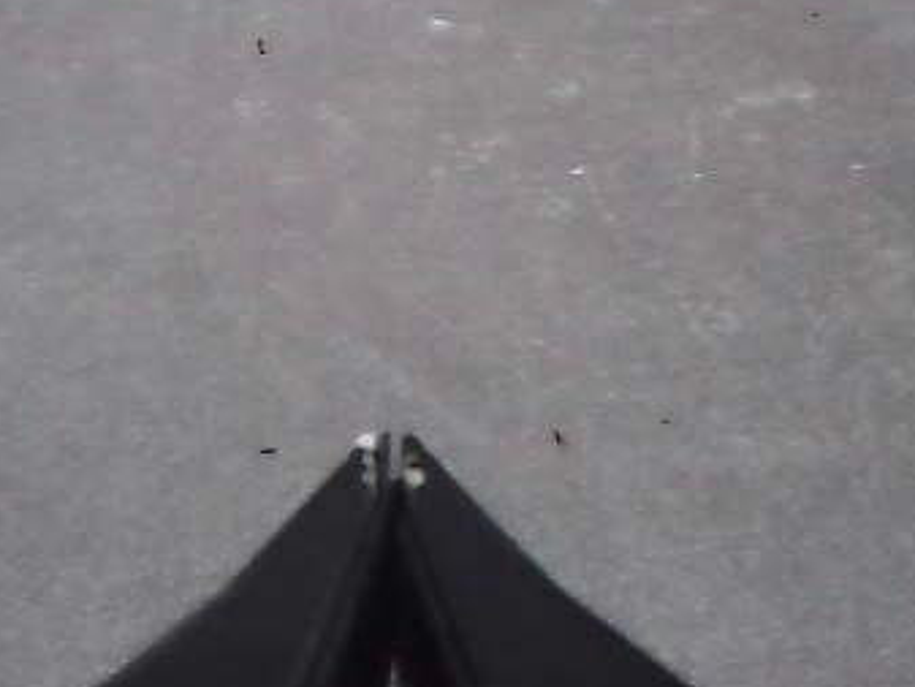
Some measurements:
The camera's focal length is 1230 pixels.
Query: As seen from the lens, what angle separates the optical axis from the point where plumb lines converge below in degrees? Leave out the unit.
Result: 52
